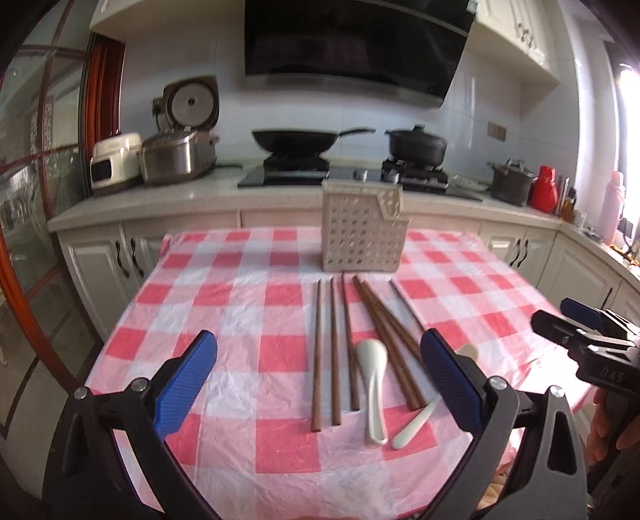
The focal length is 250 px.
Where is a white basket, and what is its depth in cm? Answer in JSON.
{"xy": [363, 224], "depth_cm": 39.4}
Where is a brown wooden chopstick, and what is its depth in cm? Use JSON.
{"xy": [354, 394], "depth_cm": 22.5}
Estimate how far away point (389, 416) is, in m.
0.202
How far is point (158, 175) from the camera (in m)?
0.665
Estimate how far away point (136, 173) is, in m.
0.719
